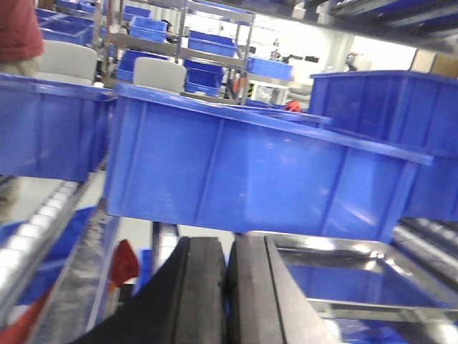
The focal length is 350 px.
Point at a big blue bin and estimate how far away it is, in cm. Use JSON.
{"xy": [195, 163], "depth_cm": 48.5}
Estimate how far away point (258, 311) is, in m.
0.078
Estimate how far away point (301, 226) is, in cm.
55.4
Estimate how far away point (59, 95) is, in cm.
64.3
